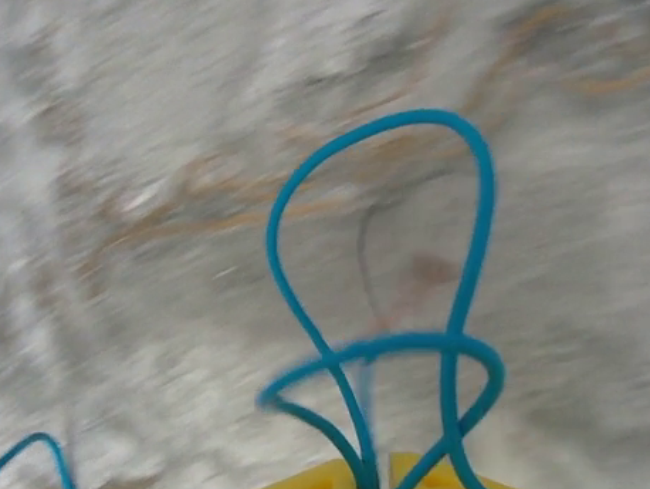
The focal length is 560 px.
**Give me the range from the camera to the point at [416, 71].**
0.107 meters

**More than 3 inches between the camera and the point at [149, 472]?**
yes

